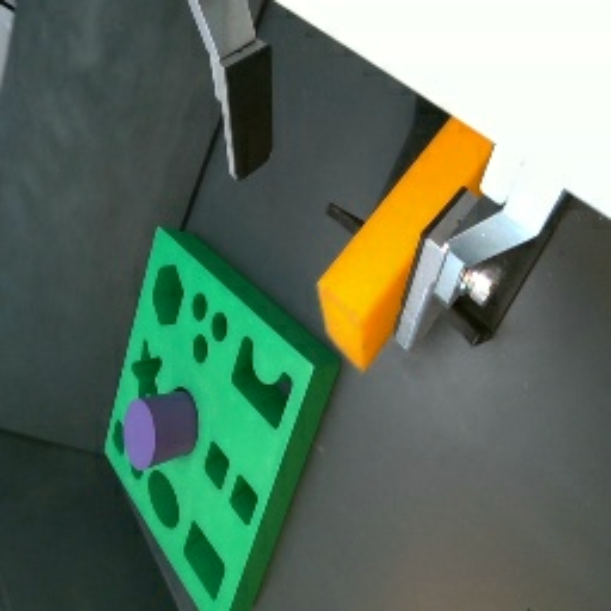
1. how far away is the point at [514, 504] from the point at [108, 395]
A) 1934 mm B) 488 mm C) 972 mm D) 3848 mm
B
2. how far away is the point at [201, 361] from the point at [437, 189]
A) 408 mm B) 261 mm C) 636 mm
B
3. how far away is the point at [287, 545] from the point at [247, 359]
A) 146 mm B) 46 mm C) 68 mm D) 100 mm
A
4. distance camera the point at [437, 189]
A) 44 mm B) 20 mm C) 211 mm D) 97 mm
C
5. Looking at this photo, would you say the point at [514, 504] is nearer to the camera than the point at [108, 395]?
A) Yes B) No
A
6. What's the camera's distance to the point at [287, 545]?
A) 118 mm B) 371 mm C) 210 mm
B
